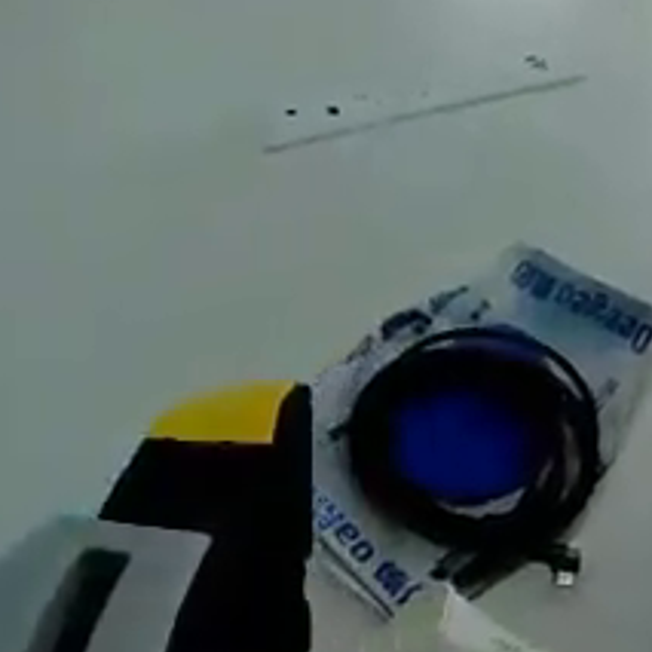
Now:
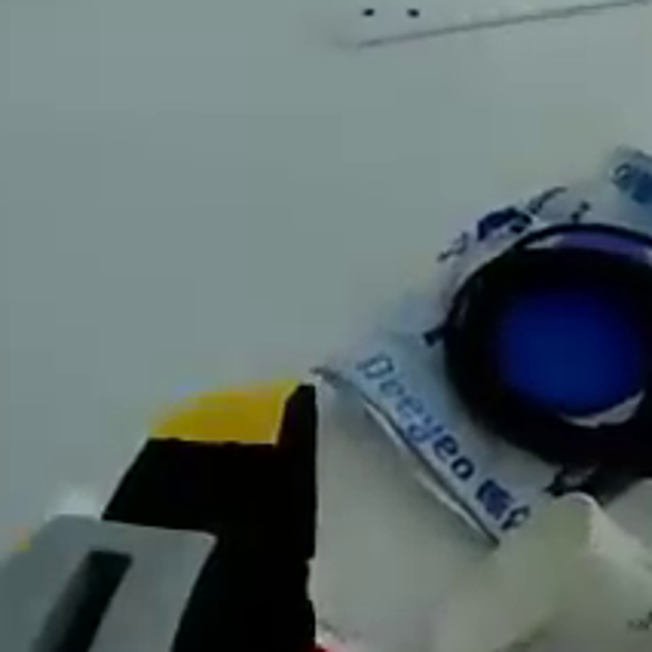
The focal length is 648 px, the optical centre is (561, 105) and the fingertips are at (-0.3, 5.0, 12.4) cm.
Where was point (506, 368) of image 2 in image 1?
[403, 462]
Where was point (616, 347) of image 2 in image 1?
[503, 443]
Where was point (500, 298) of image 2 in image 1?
[398, 397]
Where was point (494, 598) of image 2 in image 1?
out of view
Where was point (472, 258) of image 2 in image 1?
[375, 359]
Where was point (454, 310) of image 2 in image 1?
[357, 409]
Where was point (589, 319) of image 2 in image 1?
[479, 417]
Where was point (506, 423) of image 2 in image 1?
[402, 512]
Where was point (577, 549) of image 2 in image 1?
[431, 633]
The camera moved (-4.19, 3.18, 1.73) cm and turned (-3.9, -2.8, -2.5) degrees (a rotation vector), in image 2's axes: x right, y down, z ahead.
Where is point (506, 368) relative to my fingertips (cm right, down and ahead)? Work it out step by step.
Match in image 1: (403, 462)
Lens distortion: too large to triangulate
Estimated depth ≈ 24.1 cm
Right of the camera ≈ -2.2 cm
Down from the camera ≈ 10.4 cm
Offset = (right, down, depth) - fingertips = (-2.2, 10.4, 24.1) - (-0.3, 5.0, 12.4) = (-1.9, 5.4, 11.7) cm
Between the fingers? no
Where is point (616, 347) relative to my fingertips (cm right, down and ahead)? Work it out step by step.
Match in image 1: (503, 443)
Lens distortion: too large to triangulate
Estimated depth ≈ 26.0 cm
Right of the camera ≈ 2.4 cm
Down from the camera ≈ 10.3 cm
Offset = (right, down, depth) - fingertips = (2.4, 10.3, 26.0) - (-0.3, 5.0, 12.4) = (2.7, 5.3, 13.6) cm
Between the fingers? no
